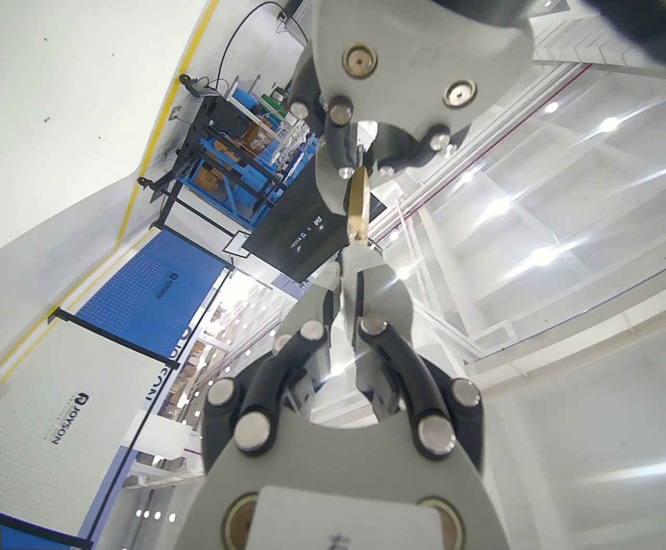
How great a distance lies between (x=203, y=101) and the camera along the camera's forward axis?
183.4 cm

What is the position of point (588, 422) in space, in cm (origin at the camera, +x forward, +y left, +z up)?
(363.0, -378.0, -246.4)

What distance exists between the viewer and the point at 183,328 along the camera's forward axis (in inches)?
101.69

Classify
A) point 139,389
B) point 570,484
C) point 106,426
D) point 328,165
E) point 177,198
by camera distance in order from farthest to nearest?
point 570,484
point 177,198
point 139,389
point 106,426
point 328,165

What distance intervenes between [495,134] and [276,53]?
5629 millimetres

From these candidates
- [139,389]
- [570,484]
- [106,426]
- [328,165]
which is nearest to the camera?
[328,165]

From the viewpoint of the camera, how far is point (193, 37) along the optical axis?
1.408m

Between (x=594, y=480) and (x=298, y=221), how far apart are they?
5447 millimetres

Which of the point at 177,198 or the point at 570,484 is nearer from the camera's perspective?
the point at 177,198

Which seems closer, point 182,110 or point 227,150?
point 182,110

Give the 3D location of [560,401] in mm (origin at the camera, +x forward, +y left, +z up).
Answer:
(4012, -3608, -2298)

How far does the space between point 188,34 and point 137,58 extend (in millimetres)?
104

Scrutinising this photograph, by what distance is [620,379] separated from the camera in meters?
3.567

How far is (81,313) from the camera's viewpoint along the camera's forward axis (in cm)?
204.7

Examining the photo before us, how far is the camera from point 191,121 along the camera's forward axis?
84.57 inches

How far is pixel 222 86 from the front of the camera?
2227 millimetres

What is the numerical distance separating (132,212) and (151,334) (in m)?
1.198

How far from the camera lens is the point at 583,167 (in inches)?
179.90

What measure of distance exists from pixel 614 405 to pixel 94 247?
6.810 metres

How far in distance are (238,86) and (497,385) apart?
5.809 meters

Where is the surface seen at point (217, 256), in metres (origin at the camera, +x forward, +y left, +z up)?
(3.026, 1.553, 0.100)

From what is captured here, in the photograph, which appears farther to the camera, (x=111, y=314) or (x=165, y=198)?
(x=165, y=198)

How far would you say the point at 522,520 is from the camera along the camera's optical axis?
3554mm
